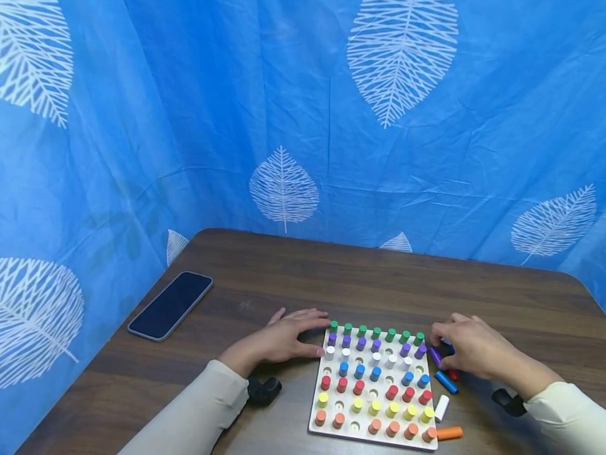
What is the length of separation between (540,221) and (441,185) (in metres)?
0.251

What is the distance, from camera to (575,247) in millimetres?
643

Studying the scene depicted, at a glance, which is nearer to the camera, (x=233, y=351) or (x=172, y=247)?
(x=233, y=351)

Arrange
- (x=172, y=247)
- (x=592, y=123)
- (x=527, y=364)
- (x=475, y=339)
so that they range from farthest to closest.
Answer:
(x=172, y=247) → (x=592, y=123) → (x=475, y=339) → (x=527, y=364)

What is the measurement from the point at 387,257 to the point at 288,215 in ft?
0.930

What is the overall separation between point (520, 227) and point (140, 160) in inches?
32.12

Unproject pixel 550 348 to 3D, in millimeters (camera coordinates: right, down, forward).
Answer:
(493, 269, 539)

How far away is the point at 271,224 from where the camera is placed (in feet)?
2.547

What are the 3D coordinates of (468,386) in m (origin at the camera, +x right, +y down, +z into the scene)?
(0.282, 0.301, 0.475)

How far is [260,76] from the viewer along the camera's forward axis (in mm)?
520

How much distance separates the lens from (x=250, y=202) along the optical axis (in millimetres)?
740

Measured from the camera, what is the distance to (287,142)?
60.0 centimetres

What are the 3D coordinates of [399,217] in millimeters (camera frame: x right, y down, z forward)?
(232, -26, 691)

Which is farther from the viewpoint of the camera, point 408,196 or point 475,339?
point 408,196

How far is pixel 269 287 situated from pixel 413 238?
0.379m

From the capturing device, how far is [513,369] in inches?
14.77

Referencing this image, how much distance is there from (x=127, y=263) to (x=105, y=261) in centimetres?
5.3

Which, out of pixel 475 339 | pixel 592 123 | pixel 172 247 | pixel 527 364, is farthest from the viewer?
pixel 172 247

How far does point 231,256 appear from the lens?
2.483 feet

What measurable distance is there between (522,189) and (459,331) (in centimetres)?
36.9

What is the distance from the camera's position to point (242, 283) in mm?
684

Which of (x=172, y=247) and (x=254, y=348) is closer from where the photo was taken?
(x=254, y=348)

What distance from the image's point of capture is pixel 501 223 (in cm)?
64.5
